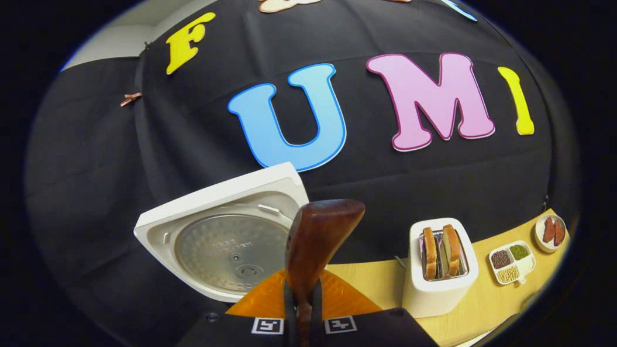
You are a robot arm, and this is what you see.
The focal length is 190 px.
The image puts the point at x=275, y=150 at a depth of 528 mm.
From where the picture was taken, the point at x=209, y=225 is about 183 mm away.
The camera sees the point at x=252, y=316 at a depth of 63 mm.
